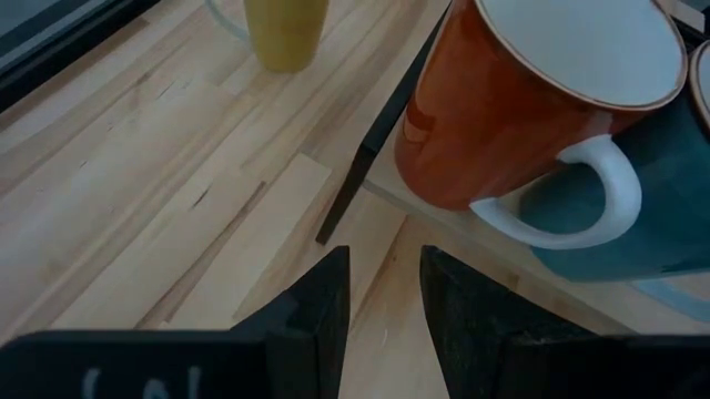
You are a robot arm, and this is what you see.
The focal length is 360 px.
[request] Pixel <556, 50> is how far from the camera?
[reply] It's about 12cm away.
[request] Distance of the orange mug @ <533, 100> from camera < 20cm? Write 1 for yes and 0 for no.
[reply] 1
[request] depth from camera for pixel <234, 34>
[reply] Maybe 42cm.
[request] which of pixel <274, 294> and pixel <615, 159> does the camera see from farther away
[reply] Pixel <274, 294>, it's more distant.
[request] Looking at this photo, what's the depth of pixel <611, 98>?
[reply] It's 12cm away.
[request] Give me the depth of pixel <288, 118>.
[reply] Somewhere near 39cm.
